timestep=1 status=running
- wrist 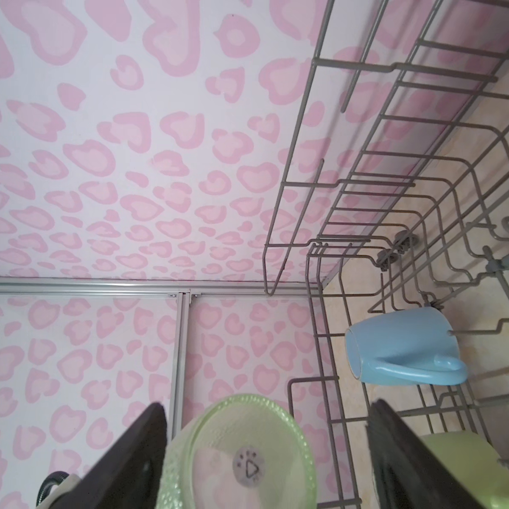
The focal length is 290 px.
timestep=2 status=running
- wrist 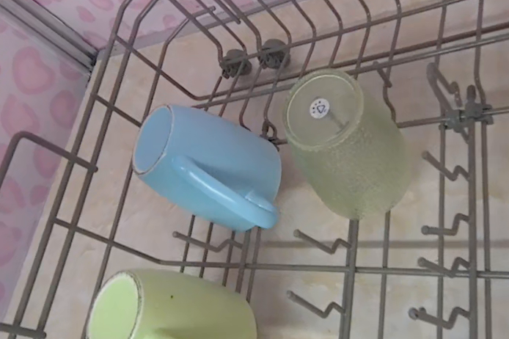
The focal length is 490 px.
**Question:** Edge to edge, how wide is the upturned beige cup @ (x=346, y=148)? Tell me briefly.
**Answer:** 2.6 in, roughly.

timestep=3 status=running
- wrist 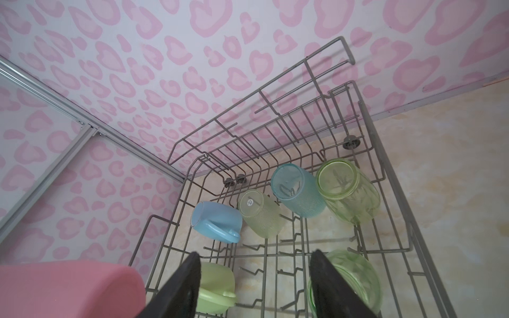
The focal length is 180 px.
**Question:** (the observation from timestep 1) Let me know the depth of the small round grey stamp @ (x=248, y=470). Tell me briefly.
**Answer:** Depth: 4.1 in.

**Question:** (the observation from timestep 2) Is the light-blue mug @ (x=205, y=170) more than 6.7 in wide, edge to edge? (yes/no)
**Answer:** No

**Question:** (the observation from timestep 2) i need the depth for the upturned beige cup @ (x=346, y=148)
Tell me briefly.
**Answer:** Close to 11.7 in.

